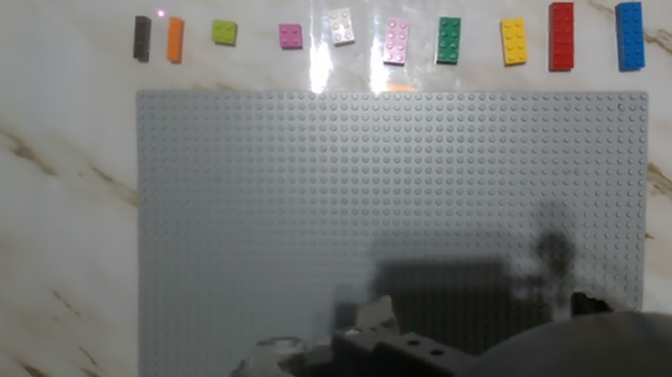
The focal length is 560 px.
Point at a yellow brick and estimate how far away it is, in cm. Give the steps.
Pixel: (512, 26)
Edge pixels: (511, 18), (516, 64)
Apparent size = √((516 - 511)² + (64 - 18)²) = 46 px
Physical size ≈ 3.4 cm
Depth = focal length × physical size / apparent size = 560 × 3.4 / 46 = 41.4 cm
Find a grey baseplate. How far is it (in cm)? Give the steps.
Pixel: (451, 201)
Edge pixels: (139, 244), (642, 244)
Apparent size = 642 - 139 = 503 px
Physical size ≈ 37.9 cm
Depth = focal length × physical size / apparent size = 560 × 37.9 / 503 = 42.2 cm
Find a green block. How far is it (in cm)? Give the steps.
Pixel: (447, 52)
Edge pixels: (447, 62), (450, 17)
Apparent size = √((450 - 447)² + (62 - 17)²) = 45 px
Physical size ≈ 3.3 cm
Depth = focal length × physical size / apparent size = 560 × 3.3 / 45 = 41.1 cm
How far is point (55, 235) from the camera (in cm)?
42.7
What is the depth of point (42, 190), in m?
0.426
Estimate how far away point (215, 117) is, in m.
0.423
